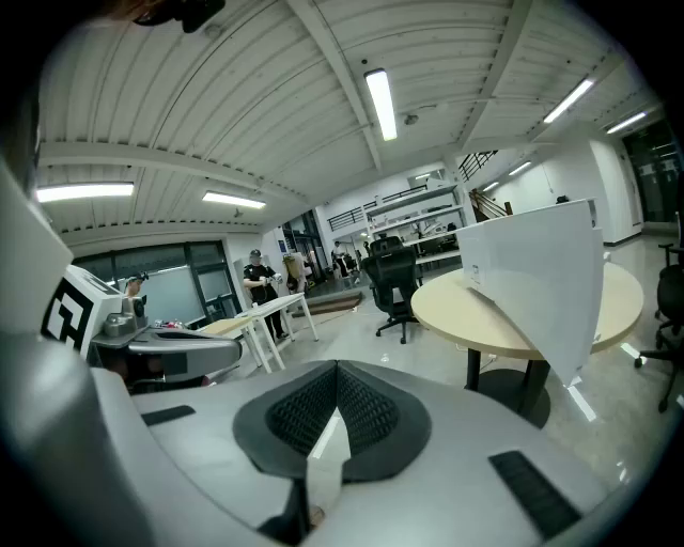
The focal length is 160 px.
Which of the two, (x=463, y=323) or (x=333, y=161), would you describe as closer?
(x=463, y=323)

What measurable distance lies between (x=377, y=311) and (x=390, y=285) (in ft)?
4.080

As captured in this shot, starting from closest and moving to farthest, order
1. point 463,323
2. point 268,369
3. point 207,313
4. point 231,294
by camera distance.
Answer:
point 463,323
point 268,369
point 207,313
point 231,294

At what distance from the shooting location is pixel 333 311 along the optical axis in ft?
11.365

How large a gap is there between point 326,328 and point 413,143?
3.882 m

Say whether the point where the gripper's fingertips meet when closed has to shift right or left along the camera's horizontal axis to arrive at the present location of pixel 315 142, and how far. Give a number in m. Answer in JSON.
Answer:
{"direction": "left", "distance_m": 0.355}

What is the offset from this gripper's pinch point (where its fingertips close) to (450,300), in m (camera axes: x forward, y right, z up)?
(0.444, 0.434, -0.031)

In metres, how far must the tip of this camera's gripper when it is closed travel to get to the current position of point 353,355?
1.806

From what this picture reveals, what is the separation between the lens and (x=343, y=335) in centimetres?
224.5

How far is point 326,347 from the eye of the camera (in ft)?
6.788

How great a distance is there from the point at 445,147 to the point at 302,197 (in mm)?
3474

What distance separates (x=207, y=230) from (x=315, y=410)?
4.508 meters

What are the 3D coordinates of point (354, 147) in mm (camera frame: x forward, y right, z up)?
(2394, 260, 2311)

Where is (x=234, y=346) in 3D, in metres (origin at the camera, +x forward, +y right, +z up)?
(0.136, -0.103, -0.066)

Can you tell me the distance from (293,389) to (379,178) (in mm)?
4082

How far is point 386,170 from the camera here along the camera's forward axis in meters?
3.108

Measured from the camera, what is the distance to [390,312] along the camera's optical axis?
1.595 meters

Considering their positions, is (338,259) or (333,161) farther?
(338,259)

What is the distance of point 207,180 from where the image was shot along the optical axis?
6.168ft

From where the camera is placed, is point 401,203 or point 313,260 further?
point 313,260

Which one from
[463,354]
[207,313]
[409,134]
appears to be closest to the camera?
[463,354]

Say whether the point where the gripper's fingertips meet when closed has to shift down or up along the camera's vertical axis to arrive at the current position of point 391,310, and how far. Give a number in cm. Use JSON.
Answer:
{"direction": "down", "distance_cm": 26.4}

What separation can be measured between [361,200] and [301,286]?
140.80 inches

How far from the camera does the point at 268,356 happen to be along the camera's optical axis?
2.187 m

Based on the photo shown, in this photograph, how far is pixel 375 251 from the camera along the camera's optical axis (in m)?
1.510

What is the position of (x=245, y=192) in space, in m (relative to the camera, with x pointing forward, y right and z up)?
(2.665, -1.826, 1.671)

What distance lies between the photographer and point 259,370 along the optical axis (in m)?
1.879
